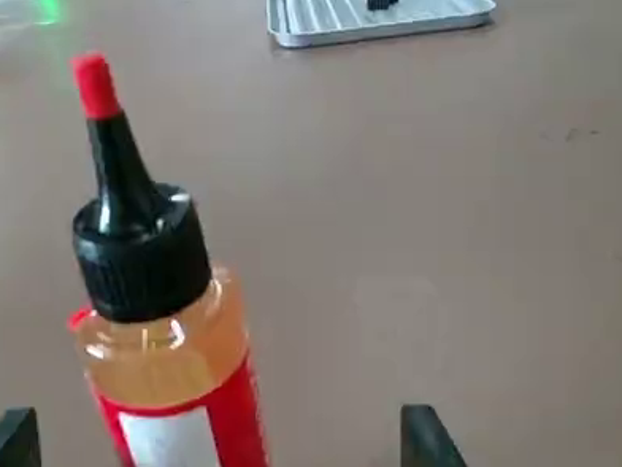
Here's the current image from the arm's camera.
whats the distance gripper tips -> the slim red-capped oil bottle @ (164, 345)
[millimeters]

Roughly 57 millimeters.

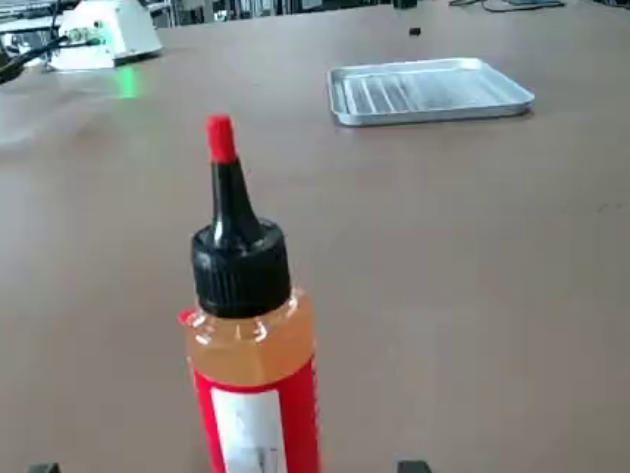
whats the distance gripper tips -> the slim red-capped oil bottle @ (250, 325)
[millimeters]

Roughly 49 millimeters.

